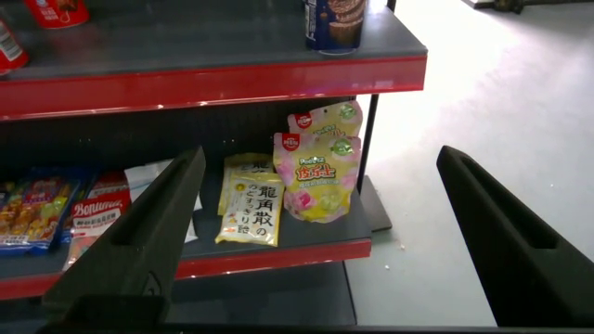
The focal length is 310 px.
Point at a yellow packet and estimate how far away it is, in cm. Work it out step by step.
Position in the image: (256, 188)
Endpoints: (228, 205), (279, 211)
Size in pixels = sqrt((279 - 228)^2 + (211 - 205)^2) = 51 px
Real size: about 11.8 cm
Distance = focal length * real size / size in pixels = 310 * 11.8 / 51 = 71.7 cm
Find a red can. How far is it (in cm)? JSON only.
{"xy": [58, 14], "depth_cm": 41.9}
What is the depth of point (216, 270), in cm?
66.0
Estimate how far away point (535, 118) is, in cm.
193.3
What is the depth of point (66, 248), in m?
0.659
